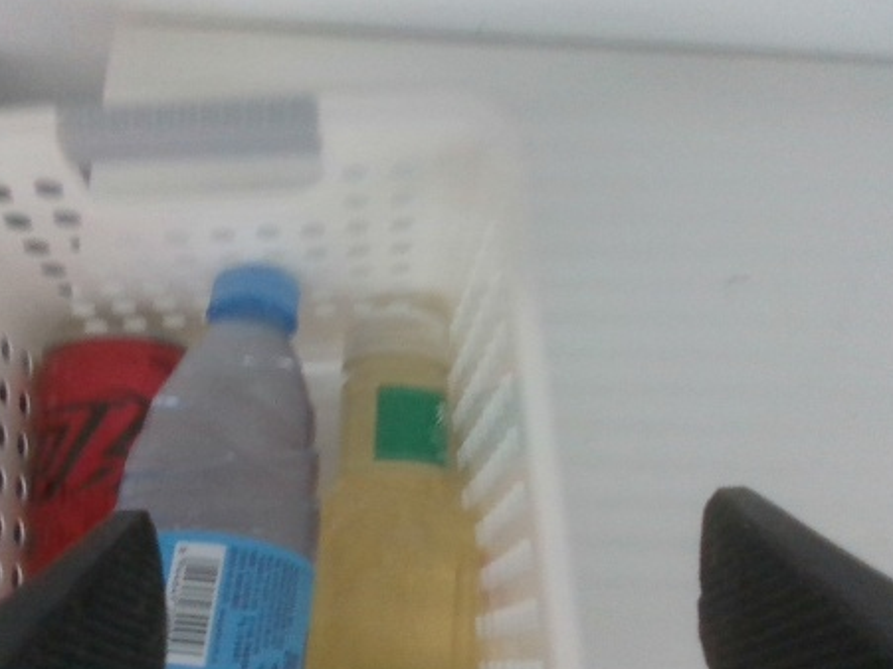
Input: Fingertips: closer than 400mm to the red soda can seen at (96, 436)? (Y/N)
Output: Y.
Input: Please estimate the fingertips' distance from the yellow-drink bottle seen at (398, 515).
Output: 17.7cm.
